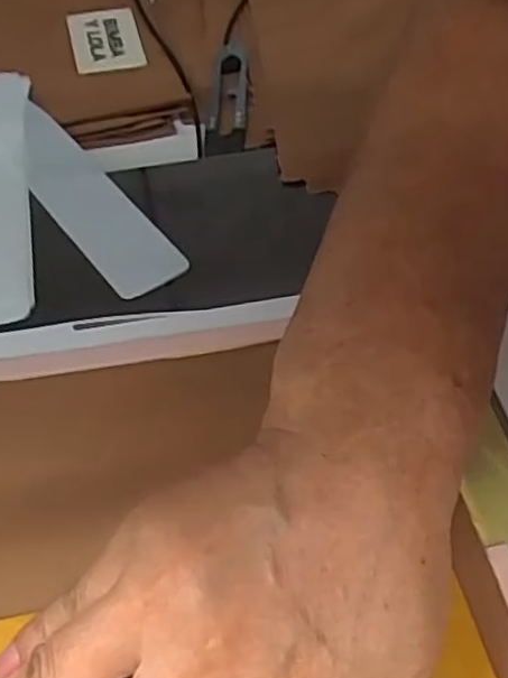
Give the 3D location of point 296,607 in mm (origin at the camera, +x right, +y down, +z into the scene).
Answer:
(11, 71, 184)

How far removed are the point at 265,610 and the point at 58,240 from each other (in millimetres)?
220

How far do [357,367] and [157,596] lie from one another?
86mm

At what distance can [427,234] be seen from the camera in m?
0.235

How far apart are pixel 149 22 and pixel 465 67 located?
27.0cm

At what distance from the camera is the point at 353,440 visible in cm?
20.4

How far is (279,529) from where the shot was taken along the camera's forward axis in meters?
0.193

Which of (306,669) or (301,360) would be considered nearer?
(306,669)

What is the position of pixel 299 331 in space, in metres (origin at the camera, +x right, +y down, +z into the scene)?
(0.015, -0.002, 0.231)

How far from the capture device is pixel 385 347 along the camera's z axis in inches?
8.43

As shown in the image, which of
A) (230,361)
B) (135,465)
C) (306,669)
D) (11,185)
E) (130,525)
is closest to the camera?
(306,669)

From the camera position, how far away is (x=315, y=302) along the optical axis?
23.5cm

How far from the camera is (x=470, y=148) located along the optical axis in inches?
9.84

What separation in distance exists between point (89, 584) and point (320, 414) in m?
0.083

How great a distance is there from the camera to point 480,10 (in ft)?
0.875

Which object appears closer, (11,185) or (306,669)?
(306,669)

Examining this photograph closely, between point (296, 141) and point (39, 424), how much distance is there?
0.203m

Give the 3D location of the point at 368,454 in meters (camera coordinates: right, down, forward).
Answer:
(0.033, 0.033, 0.203)

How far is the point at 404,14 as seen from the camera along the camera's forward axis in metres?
0.443

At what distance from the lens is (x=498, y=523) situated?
252mm

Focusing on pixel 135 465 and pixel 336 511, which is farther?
pixel 135 465

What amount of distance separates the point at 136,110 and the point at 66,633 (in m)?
0.304

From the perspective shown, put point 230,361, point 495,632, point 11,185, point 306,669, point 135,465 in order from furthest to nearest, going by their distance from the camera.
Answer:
point 11,185, point 230,361, point 135,465, point 495,632, point 306,669
